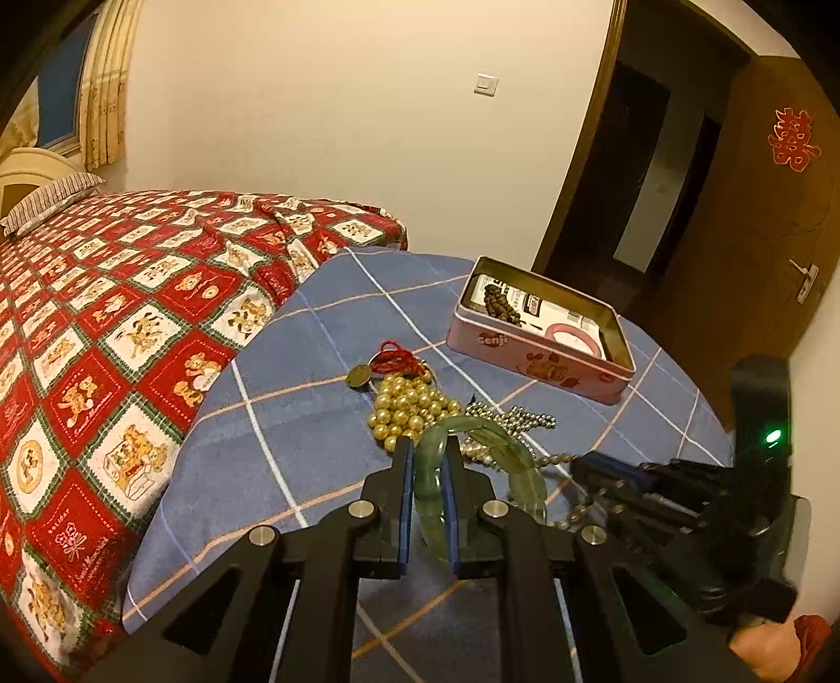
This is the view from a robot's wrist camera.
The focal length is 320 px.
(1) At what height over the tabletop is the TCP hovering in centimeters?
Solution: 7.6 cm
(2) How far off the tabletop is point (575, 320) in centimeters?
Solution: 1.5 cm
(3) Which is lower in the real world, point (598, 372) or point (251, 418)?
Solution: point (251, 418)
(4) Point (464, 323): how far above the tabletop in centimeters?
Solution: 3.0 cm
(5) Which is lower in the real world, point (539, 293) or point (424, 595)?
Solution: point (424, 595)
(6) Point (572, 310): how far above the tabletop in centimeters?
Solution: 2.5 cm
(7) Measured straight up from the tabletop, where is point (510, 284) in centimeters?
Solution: 2.4 cm
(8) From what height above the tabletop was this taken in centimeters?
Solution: 18.6 cm
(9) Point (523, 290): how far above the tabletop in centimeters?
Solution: 2.2 cm
